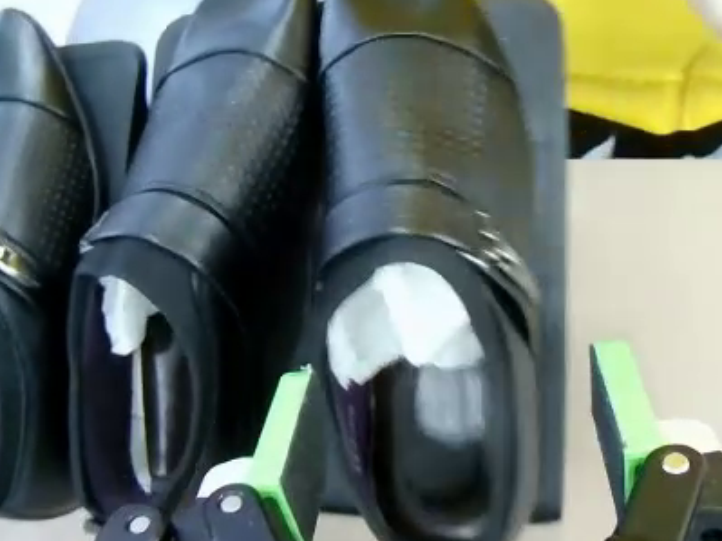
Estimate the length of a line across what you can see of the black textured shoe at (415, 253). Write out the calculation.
True size: about 7.3 cm
Opposite edges: (323, 253), (528, 255)
Size in the image = sqrt((528 - 323)^2 + (255 - 253)^2) = 205 px
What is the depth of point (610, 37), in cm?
46.6
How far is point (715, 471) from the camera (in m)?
0.097
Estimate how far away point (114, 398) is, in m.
0.252
